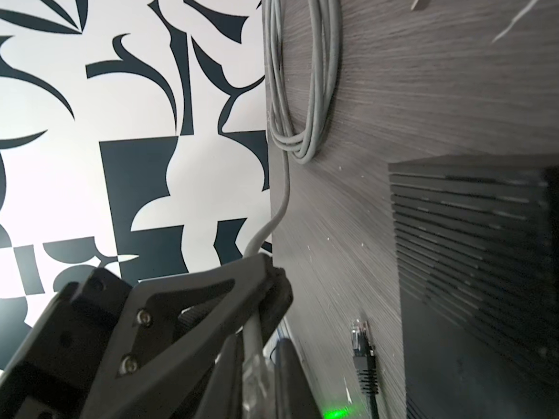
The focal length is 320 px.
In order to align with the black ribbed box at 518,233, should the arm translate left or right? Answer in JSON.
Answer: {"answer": "right"}
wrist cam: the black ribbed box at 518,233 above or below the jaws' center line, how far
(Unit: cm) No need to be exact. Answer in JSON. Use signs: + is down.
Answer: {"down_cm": -4}
